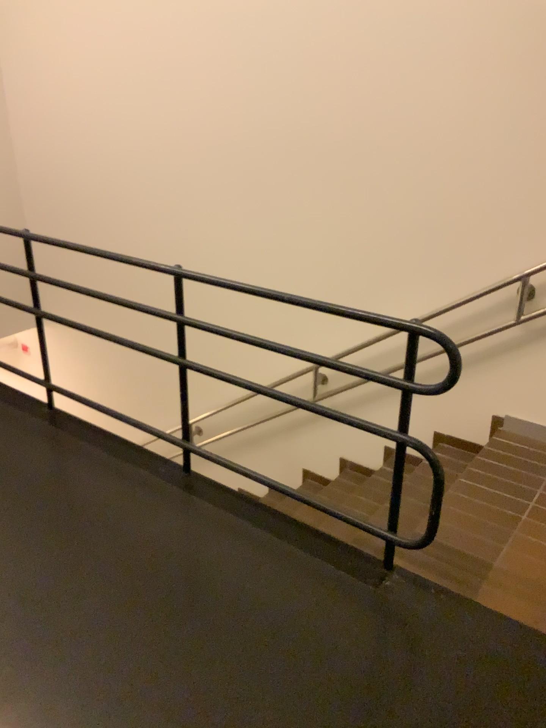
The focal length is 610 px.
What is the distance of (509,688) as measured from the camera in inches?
64.6

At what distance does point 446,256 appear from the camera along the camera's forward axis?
2834 mm

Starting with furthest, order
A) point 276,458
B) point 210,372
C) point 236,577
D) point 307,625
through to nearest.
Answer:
1. point 276,458
2. point 210,372
3. point 236,577
4. point 307,625

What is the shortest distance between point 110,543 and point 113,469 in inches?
18.4

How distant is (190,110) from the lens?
3471 mm

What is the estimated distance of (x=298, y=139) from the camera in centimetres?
311

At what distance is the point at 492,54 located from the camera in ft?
8.00

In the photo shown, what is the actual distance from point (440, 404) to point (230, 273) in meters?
1.46

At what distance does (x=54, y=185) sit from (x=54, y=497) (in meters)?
2.83

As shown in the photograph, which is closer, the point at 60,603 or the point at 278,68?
the point at 60,603

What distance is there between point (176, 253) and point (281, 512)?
6.82 feet

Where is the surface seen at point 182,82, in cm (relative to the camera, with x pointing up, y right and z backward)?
(154, -51, -344)

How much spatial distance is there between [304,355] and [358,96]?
1491 millimetres

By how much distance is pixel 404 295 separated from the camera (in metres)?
3.04

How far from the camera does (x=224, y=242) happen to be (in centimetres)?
366

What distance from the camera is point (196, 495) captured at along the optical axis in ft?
7.95

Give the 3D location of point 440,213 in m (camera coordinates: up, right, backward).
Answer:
(0.65, 0.77, -2.78)

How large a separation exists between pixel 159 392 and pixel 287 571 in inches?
108

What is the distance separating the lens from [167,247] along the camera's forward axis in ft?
13.1

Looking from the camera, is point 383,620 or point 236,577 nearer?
point 383,620

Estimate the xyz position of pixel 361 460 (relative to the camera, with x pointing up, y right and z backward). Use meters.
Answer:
(-0.60, 0.51, -3.49)

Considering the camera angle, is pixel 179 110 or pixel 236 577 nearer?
pixel 236 577

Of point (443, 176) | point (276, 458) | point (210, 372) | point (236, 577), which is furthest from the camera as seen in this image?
point (276, 458)
